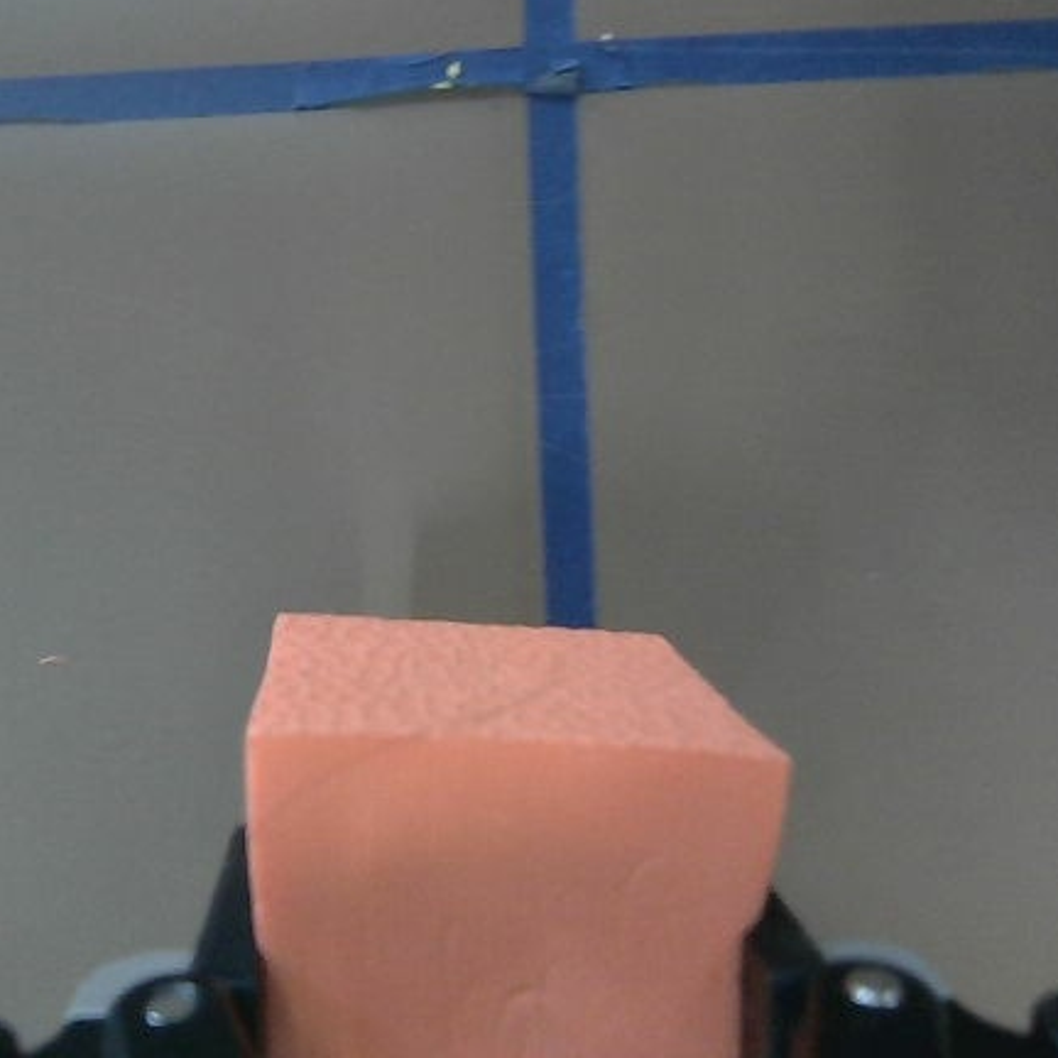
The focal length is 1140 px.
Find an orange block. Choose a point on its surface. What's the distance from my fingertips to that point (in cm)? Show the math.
Where the fingertips would meet: pixel (478, 883), depth: about 16.0 cm
Orange block: pixel (517, 826), depth: about 12.1 cm
Forward = object depth - fingertip depth = 12.1 - 16.0 = -3.9 cm
Right of the fingertips: about 0.1 cm
Down from the fingertips: about -2.0 cm
Total distance = sqrt(forward^2 + right^2 + down^2) = sqrt((-3.9)^2 + 0.1^2 + (-2.0)^2) = 4.4 cm
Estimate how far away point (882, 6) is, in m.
0.221
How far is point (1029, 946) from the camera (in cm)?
22.2
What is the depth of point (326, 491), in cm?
22.7
